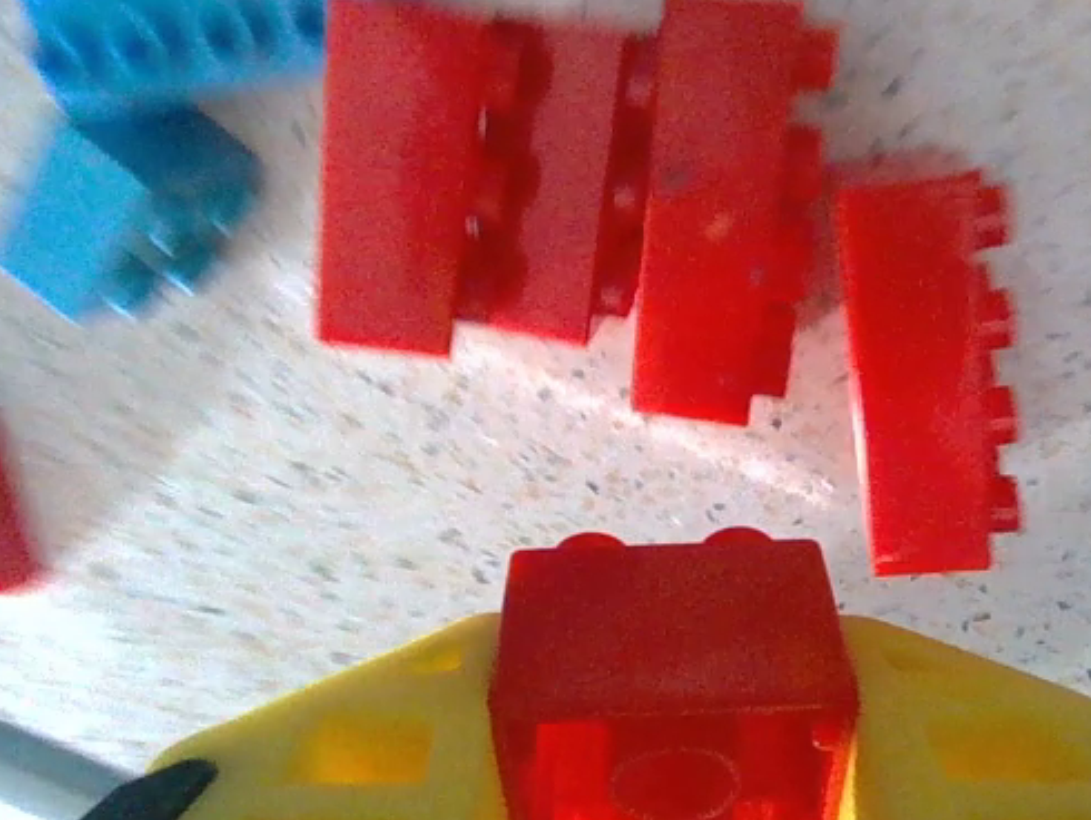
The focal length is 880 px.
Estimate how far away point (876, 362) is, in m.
0.129
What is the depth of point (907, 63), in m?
0.144
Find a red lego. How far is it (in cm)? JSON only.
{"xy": [673, 698], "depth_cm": 7.1}
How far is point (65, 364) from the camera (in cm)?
19.1
